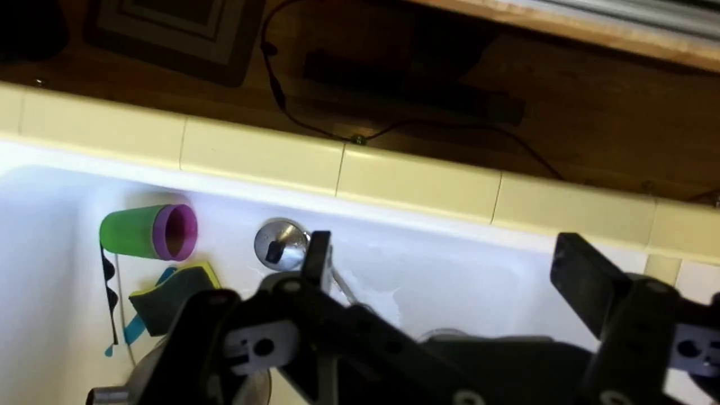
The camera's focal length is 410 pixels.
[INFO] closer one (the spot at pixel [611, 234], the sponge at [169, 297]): The spot at pixel [611, 234].
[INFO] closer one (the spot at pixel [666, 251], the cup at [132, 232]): The spot at pixel [666, 251].
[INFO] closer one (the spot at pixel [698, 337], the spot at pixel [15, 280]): The spot at pixel [698, 337].
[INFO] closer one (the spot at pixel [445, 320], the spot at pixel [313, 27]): The spot at pixel [445, 320].
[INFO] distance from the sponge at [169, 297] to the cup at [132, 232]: 0.11 m.
